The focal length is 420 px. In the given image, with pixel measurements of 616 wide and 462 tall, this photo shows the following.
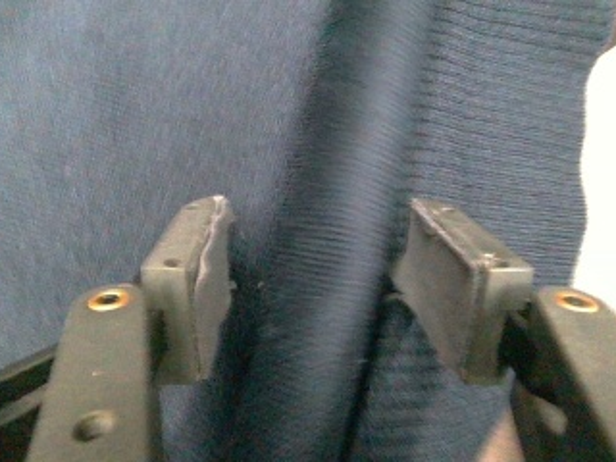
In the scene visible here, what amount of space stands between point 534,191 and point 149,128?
123 millimetres

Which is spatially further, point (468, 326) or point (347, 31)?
point (347, 31)

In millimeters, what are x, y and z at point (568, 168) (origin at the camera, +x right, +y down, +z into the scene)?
(80, -19, 132)

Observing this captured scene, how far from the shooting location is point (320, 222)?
0.113 metres

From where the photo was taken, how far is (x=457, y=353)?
82mm

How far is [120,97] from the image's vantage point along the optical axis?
138mm

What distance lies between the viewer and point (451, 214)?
95 millimetres

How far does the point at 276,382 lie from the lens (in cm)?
10.7

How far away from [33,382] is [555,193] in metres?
0.140

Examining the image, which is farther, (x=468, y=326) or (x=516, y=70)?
(x=516, y=70)

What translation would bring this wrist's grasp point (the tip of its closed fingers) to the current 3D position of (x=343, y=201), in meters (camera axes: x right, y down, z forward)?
(0.005, -0.010, 0.000)

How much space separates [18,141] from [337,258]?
0.116 metres

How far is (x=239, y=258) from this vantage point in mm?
120

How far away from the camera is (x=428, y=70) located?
0.124 m

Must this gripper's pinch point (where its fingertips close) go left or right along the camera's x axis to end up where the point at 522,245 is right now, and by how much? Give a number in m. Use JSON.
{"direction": "right", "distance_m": 0.058}

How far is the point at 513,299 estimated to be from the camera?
0.249 feet

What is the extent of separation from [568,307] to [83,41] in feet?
0.518

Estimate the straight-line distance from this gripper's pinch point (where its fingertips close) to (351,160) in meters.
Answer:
0.022

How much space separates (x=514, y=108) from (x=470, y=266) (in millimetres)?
77

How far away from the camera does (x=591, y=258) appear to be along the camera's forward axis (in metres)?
0.141

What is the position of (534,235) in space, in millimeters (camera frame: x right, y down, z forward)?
(66, 1, 126)

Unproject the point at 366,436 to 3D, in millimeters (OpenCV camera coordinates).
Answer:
(15, 52, 106)

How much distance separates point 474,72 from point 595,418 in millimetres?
105

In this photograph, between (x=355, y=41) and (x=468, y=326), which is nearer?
(x=468, y=326)

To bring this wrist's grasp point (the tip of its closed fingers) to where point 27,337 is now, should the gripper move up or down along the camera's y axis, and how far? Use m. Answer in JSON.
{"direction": "down", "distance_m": 0.030}
